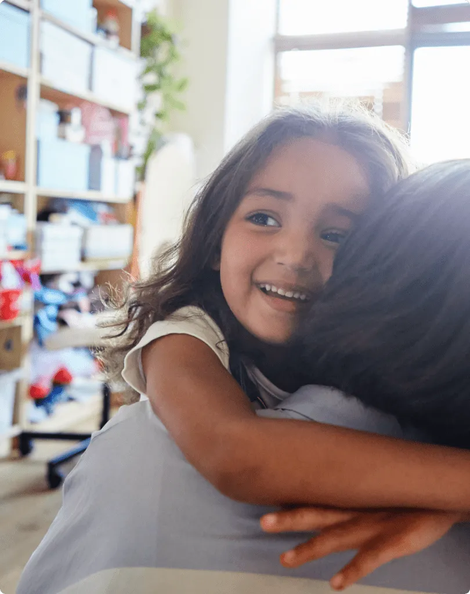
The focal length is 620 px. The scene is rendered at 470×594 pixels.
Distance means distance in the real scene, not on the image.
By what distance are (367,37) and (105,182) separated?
257 cm

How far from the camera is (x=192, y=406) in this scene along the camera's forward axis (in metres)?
0.64

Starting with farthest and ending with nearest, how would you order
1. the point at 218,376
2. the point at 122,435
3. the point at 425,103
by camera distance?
1. the point at 425,103
2. the point at 218,376
3. the point at 122,435

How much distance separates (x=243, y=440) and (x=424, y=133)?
15.1ft

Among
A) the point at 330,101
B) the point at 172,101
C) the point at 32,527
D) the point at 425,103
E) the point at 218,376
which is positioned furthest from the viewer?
the point at 425,103

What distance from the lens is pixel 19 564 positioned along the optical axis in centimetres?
195

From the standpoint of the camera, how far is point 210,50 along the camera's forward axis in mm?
4387

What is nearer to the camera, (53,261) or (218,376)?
(218,376)

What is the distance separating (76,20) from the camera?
10.0 feet

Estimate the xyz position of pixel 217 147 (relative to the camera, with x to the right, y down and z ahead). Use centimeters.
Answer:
(-13, -107, 441)

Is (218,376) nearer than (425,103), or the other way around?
(218,376)

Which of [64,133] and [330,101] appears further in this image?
[64,133]

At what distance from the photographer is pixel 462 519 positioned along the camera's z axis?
55 centimetres

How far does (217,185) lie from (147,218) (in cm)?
286

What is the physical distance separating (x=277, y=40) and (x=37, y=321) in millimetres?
3287

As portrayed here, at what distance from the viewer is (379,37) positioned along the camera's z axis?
15.5 ft

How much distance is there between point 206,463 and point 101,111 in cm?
317

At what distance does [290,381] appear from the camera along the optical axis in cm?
91

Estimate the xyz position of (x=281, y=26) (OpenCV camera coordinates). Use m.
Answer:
(0.38, -2.20, 5.02)

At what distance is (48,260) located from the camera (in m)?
2.94

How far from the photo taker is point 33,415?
9.89 ft

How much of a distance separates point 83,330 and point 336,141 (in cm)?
178

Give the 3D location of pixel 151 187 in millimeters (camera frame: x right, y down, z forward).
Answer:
(-533, -696, 3924)
